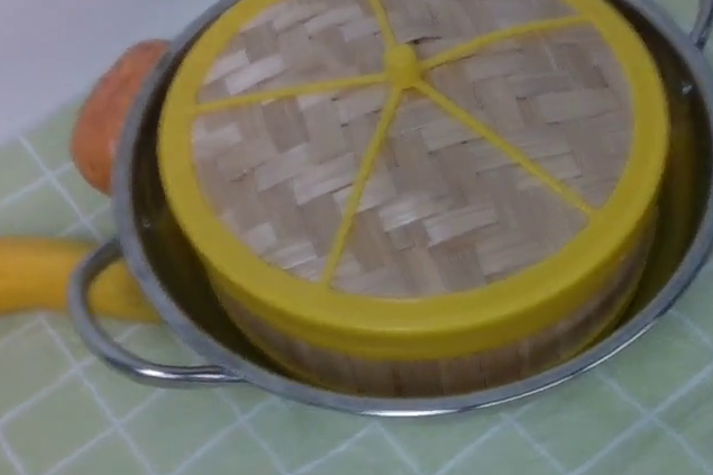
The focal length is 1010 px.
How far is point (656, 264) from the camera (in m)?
0.419
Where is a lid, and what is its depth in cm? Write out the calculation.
Position in the image: (413, 144)
Edges: (162, 117), (660, 176)
Size in pixels = √((660 − 162)² + (176 − 117)²) = 501 px
Real size ≈ 21.0 cm
Depth = focal length × real size ÷ size in pixels = 1010 × 21.0 ÷ 501 = 42.3 cm
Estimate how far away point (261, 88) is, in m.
0.427
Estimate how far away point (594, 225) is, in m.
0.385
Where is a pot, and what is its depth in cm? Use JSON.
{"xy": [697, 185], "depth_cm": 42.7}
